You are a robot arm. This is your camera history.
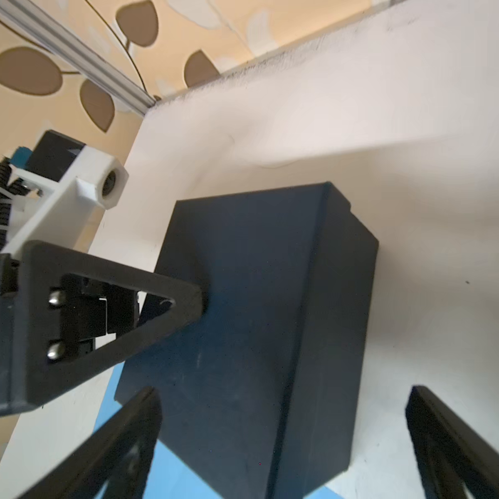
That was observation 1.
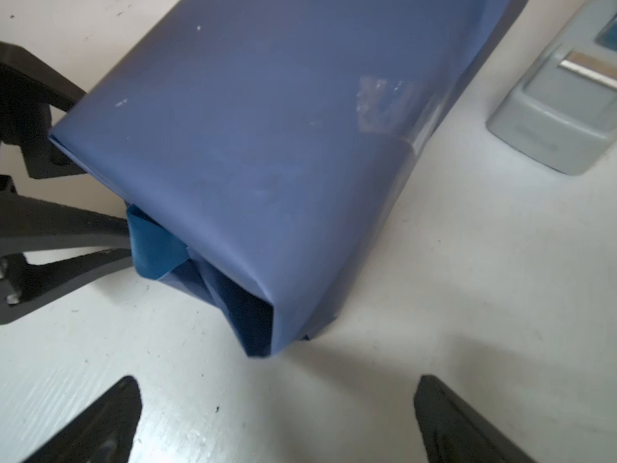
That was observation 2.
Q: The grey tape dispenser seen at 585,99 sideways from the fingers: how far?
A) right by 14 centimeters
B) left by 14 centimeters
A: A
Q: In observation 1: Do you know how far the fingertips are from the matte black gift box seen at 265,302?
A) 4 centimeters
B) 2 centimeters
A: A
